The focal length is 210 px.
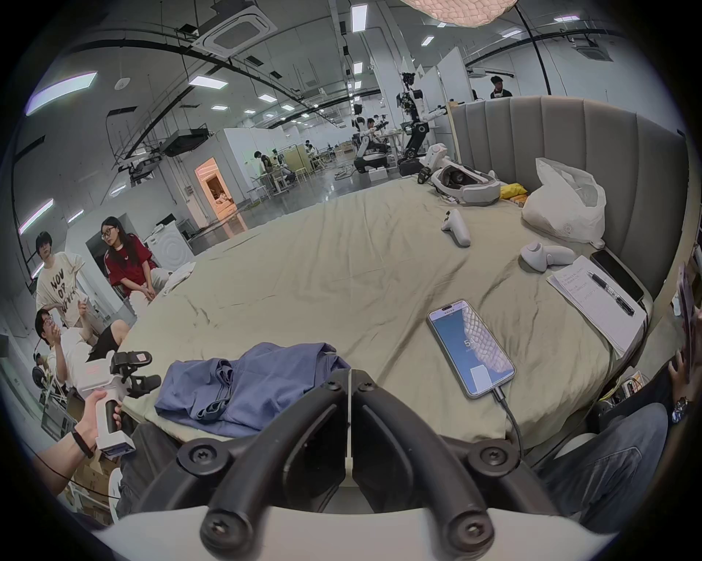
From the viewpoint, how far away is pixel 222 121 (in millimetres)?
4783

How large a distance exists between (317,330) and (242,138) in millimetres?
7898

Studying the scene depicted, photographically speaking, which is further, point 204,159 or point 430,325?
point 204,159

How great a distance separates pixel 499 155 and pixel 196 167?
27.414 ft

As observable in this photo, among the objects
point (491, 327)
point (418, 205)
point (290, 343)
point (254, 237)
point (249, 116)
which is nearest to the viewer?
point (491, 327)

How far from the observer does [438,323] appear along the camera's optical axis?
29.1 cm

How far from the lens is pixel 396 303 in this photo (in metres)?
0.355

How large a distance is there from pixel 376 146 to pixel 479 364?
4770mm

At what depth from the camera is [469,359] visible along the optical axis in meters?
0.231

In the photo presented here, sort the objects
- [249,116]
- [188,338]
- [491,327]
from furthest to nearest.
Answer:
[249,116] > [188,338] > [491,327]

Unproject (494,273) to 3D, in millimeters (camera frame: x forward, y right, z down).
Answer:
(329, 268, -14)

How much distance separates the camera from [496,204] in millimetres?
522

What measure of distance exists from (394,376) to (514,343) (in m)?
0.176

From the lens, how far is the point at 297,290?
0.473 metres

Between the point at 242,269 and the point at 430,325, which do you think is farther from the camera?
the point at 242,269

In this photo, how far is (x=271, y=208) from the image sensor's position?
4.215 meters

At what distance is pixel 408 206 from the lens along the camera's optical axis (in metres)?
0.678

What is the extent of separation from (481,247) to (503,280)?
113 millimetres

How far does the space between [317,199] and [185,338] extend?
341.9 cm

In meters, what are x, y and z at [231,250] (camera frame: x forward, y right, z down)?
(0.933, -0.602, -0.155)

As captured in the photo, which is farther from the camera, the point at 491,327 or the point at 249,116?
the point at 249,116

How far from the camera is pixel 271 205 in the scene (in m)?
4.524

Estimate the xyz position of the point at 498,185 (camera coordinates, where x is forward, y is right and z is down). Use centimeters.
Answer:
(49.8, 46.2, -29.8)
